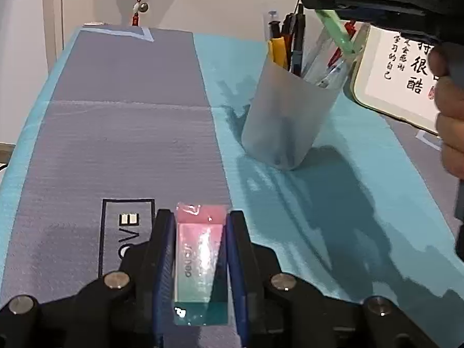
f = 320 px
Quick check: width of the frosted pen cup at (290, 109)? About 6.4 cm.
